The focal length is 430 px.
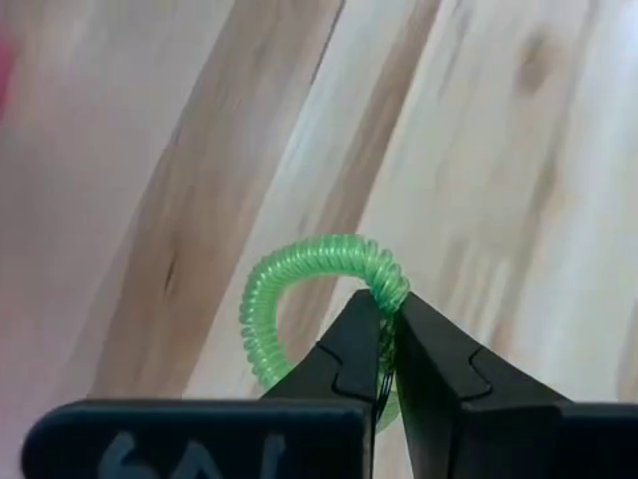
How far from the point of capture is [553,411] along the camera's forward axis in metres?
0.036

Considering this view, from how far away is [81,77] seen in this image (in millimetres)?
162

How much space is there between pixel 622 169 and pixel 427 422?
0.795ft

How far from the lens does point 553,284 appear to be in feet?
0.731

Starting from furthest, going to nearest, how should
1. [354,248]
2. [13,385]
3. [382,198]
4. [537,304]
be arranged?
1. [537,304]
2. [382,198]
3. [13,385]
4. [354,248]

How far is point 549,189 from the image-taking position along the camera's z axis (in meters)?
0.223

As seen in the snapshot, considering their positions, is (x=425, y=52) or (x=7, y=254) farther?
(x=425, y=52)

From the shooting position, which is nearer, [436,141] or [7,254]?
[7,254]

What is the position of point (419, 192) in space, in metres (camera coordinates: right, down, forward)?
(0.047, -0.022, 0.201)

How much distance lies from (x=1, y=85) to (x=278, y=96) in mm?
97

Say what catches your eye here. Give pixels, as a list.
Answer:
- green coiled ring [303,285]

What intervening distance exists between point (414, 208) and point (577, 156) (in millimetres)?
108

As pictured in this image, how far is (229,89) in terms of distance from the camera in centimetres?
17.7

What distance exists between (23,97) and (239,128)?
0.246 ft

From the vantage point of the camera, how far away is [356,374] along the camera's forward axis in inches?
2.55

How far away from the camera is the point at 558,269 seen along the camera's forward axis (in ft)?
0.734

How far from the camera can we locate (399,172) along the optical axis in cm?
19.8

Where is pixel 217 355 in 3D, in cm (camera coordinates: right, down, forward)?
(-4.0, 4.6, 17.3)
